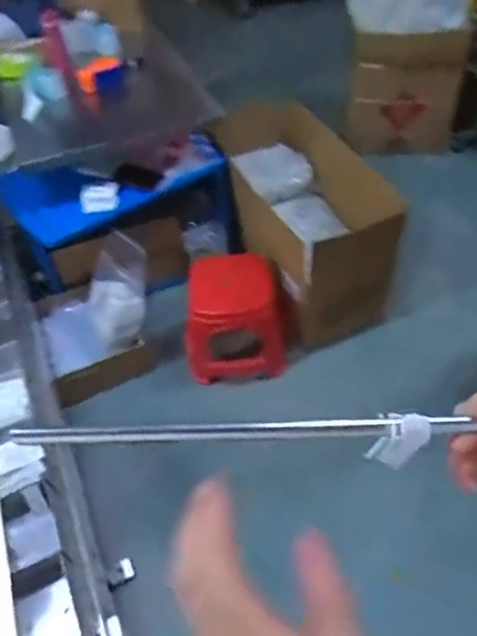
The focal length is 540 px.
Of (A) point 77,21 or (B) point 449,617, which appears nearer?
(B) point 449,617

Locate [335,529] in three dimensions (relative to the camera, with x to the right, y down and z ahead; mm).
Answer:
(84, 182, 477)

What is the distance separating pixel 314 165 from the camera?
6.093 feet

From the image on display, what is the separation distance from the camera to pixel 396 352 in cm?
162.3

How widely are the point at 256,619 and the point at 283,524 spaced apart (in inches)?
9.22

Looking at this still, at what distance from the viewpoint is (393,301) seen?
5.306 ft

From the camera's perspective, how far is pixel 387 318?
164.2cm

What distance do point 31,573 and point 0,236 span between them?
1.001 m

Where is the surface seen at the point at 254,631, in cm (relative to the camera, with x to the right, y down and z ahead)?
(0.7, 14.0, 25.0)

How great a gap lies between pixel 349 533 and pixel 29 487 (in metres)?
0.830

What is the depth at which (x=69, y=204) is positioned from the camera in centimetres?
156.5

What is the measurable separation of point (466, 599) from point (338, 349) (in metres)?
1.202

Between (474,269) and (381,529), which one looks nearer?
(381,529)

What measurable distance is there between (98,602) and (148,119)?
140.3 centimetres

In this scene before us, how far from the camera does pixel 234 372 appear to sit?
5.324 feet

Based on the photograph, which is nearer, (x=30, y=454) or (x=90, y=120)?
(x=30, y=454)

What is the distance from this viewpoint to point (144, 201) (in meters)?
1.677

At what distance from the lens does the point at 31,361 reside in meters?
1.474

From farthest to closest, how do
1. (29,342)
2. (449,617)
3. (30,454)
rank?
(29,342) → (30,454) → (449,617)

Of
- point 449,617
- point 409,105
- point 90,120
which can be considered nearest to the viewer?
point 449,617

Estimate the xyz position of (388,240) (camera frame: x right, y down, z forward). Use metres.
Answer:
(0.418, -0.215, 1.491)

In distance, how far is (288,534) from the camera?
0.477 meters

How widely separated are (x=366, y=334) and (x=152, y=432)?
143.9cm
